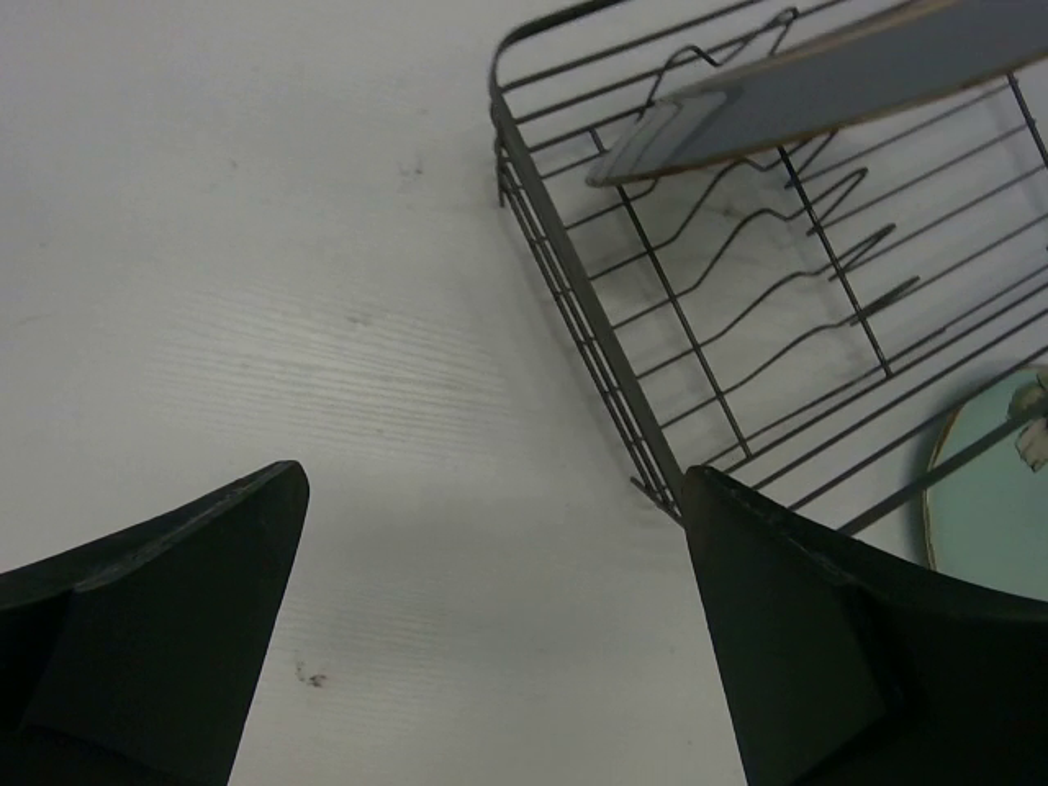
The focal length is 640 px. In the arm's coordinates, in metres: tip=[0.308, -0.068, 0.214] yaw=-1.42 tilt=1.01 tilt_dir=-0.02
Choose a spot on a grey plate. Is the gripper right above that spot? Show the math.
Grey plate: pixel (914, 53)
Where the gripper would land: (412, 472)
Gap right in the picture ≈ 0.137 m
Gap up in the picture ≈ 0.134 m
Picture right, in the arm's axes = (cos(yaw), sin(yaw)) = (cos(-1.42), sin(-1.42)) = (0.150, -0.989)
Picture up, in the arm's axes = (-sin(yaw), cos(yaw)) = (0.989, 0.150)
Move = gap right · picture right + gap up · picture up = 0.137 · (0.150, -0.989) + 0.134 · (0.989, 0.150) = (0.153, -0.115) m
New position = tip + move = (0.308, -0.068) + (0.153, -0.115) = (0.461, -0.183) m
Distance to move = √(0.153² + (-0.115)²) = 0.191 m
Lined up (within 0.02 m)? 0.191 ≥ 0.02, so no
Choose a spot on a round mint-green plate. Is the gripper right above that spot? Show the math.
Round mint-green plate: pixel (984, 511)
Where the gripper would land: (412, 472)
Gap right in the picture ≈ 0.374 m
Gap up in the picture ≈ -0.024 m
Picture right, in the arm's axes = (cos(yaw), sin(yaw)) = (cos(-1.42), sin(-1.42)) = (0.150, -0.989)
Picture up, in the arm's axes = (-sin(yaw), cos(yaw)) = (0.989, 0.150)
Move = gap right · picture right + gap up · picture up = 0.374 · (0.150, -0.989) + (-0.024) · (0.989, 0.150) = (0.032, -0.373) m
New position = tip + move = (0.308, -0.068) + (0.032, -0.373) = (0.340, -0.441) m
Distance to move = √(0.032² + (-0.373)²) = 0.374 m
Lined up (within 0.02 m)? 0.374 ≥ 0.02, so no
